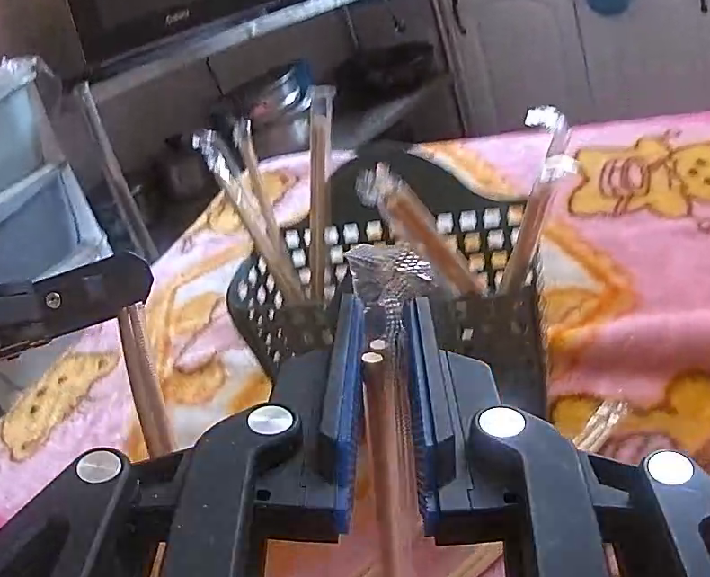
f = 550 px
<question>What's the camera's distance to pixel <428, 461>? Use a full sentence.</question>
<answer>From where the picture was taken, pixel <428, 461> is about 78 millimetres away.</answer>
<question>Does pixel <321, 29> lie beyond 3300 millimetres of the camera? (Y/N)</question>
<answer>N</answer>
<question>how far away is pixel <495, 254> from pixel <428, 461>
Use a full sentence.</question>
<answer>Pixel <495, 254> lies at a distance from pixel <428, 461> of about 266 millimetres.</answer>
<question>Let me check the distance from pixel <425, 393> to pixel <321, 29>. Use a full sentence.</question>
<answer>In the real scene, pixel <425, 393> and pixel <321, 29> are separated by 1817 millimetres, point to point.</answer>
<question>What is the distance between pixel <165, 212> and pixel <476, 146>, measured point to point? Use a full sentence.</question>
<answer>distance from pixel <165, 212> to pixel <476, 146> is roughly 785 millimetres</answer>
